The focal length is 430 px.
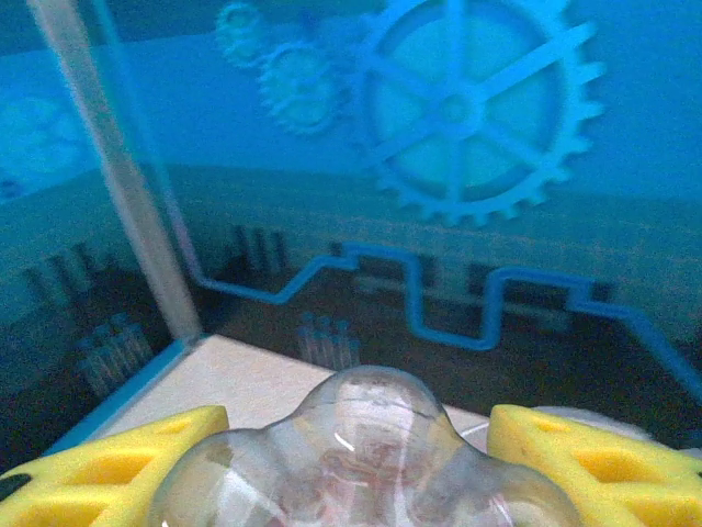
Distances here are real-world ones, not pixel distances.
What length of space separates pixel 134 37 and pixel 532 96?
1.916ft

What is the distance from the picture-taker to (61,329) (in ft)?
2.464

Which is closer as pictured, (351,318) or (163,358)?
(351,318)

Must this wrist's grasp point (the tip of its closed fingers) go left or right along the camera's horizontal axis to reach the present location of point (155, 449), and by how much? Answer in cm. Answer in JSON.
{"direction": "left", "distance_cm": 3.4}

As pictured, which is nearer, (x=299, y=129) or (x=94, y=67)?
(x=299, y=129)

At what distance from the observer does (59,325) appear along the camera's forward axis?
746 millimetres

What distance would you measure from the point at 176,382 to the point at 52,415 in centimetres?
21.0

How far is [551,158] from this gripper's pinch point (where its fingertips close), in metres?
0.453

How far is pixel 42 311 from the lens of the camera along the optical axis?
28.23 inches

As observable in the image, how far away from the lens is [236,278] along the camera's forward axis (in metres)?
0.830

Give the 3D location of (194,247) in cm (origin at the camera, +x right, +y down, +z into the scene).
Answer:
(-31.0, -4.0, 84.2)

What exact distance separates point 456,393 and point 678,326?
330mm

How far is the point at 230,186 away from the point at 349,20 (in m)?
0.332

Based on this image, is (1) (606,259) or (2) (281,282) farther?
(2) (281,282)

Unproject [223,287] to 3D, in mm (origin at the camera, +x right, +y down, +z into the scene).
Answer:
(-260, 39, 864)

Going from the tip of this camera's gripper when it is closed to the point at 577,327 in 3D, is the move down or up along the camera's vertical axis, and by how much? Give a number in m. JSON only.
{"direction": "down", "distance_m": 0.042}

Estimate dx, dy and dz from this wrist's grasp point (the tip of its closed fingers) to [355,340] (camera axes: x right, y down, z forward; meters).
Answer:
(0.005, 0.094, 0.666)

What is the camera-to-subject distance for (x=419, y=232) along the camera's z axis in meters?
0.587

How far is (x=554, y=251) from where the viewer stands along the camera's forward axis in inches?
20.21

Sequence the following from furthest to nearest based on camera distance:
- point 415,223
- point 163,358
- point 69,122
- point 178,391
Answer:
point 163,358, point 178,391, point 69,122, point 415,223

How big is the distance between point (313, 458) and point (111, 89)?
841 millimetres

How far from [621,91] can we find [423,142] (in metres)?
0.206

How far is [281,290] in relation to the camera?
2.571 feet

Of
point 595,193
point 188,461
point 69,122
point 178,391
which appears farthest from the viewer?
point 178,391

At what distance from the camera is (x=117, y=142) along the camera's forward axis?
2.516ft

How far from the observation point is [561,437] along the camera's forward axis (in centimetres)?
7.4

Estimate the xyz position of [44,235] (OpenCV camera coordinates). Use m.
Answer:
(-0.509, -0.054, 0.702)
